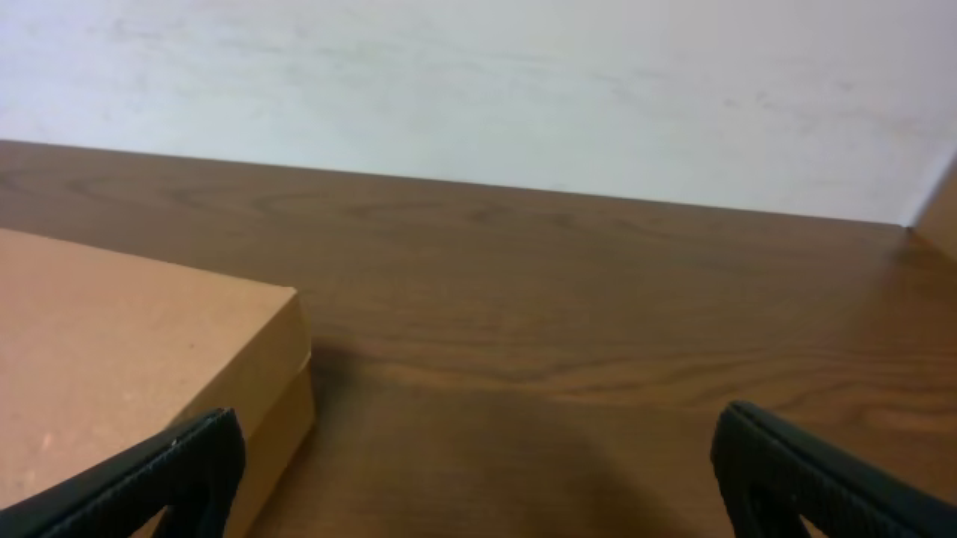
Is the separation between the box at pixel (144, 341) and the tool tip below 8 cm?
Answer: no
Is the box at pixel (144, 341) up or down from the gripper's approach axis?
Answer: down
